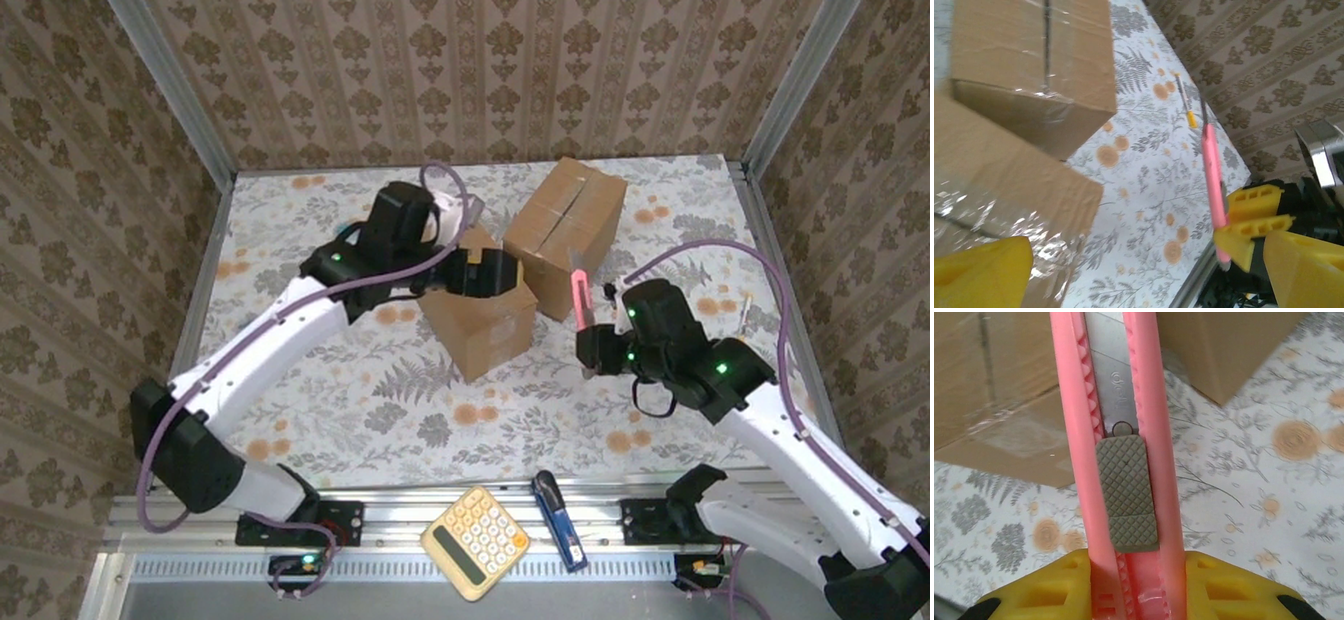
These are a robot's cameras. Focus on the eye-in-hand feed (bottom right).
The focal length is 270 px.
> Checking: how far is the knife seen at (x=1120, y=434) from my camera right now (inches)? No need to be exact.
~3 inches
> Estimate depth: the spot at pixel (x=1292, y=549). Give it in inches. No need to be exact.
~10 inches
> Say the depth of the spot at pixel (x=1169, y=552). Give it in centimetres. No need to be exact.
~8 centimetres
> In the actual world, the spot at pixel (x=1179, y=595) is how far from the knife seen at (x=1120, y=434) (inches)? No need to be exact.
~2 inches
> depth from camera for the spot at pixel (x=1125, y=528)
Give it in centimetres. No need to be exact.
~7 centimetres
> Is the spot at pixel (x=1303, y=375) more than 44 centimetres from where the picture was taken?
Nope
